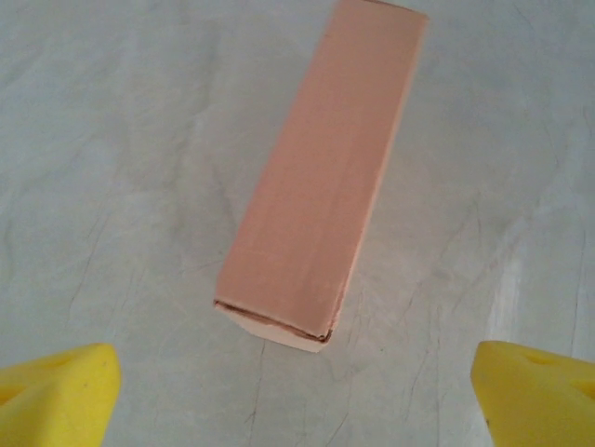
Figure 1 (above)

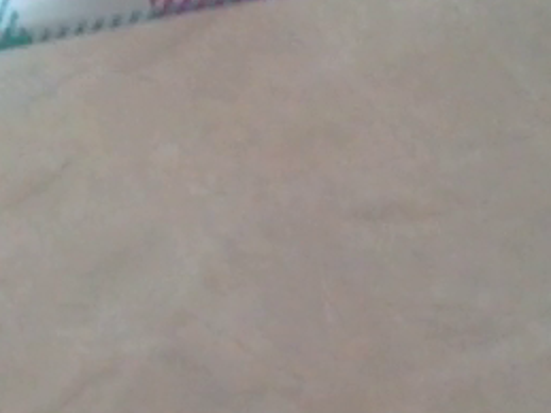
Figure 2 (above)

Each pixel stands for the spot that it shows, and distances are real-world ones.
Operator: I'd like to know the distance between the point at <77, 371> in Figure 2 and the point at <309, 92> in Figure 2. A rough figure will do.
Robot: 0.18m
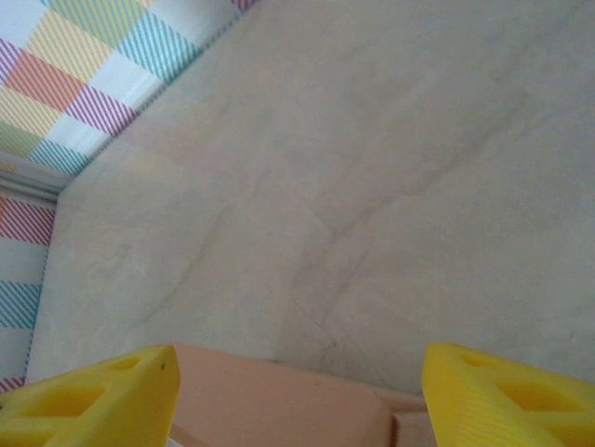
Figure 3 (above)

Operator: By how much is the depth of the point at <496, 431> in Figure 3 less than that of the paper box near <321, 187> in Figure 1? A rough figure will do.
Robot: 0.07m
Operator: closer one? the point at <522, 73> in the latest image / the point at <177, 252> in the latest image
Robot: the point at <522, 73> in the latest image
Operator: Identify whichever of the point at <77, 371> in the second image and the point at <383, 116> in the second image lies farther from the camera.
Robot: the point at <383, 116> in the second image
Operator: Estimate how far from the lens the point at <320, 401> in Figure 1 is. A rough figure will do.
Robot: 0.20m
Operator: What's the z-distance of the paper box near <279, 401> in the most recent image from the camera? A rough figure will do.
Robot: 0.15m
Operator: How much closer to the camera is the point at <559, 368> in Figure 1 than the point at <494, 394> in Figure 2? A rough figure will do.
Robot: 0.21m
